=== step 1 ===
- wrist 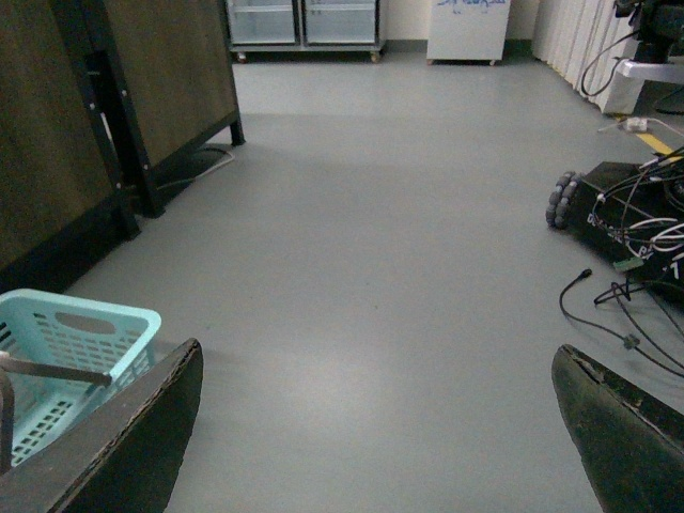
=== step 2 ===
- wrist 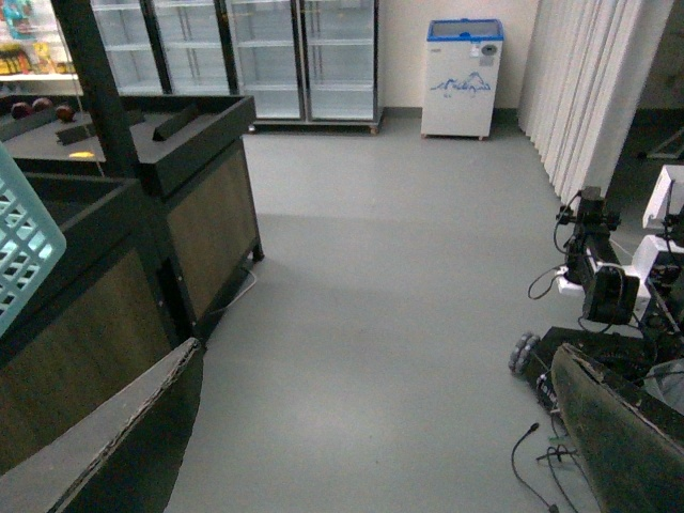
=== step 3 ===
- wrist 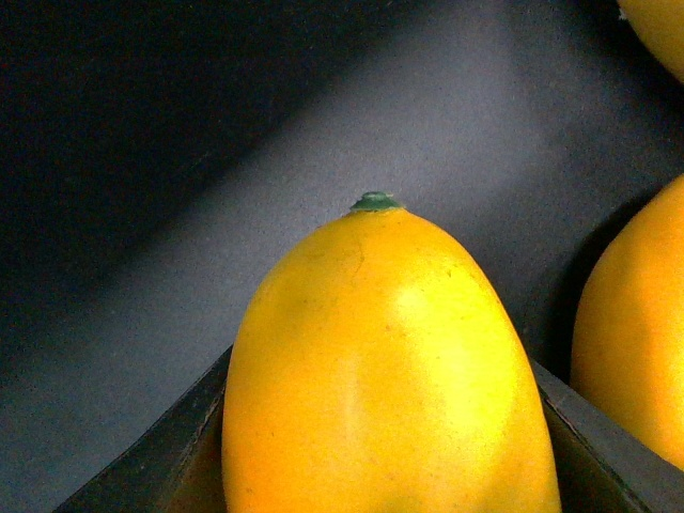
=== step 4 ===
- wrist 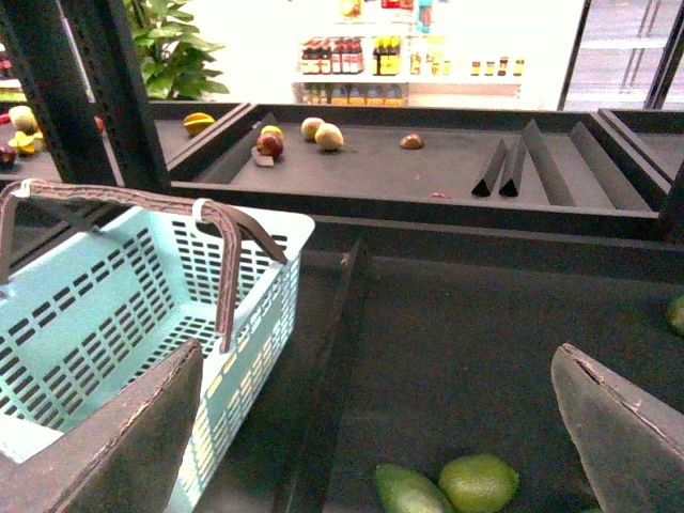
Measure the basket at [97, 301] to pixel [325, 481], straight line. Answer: 36.3 cm
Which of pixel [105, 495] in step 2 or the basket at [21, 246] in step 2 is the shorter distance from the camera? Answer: Pixel [105, 495] in step 2
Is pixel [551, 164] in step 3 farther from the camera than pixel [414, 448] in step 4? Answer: No
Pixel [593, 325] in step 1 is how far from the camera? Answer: 83.9 cm
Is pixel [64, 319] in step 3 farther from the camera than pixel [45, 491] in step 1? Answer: Yes
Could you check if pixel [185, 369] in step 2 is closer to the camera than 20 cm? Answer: Yes
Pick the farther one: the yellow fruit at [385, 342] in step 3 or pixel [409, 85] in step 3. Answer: Pixel [409, 85] in step 3
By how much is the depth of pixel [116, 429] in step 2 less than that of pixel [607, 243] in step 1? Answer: 88.1 cm
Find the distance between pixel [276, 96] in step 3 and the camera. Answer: 12.6 cm
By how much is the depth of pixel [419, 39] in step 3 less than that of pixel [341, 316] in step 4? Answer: 48.1 cm
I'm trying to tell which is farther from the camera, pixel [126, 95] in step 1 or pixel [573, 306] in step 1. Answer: Pixel [126, 95] in step 1
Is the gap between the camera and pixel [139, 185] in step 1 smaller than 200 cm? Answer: Yes
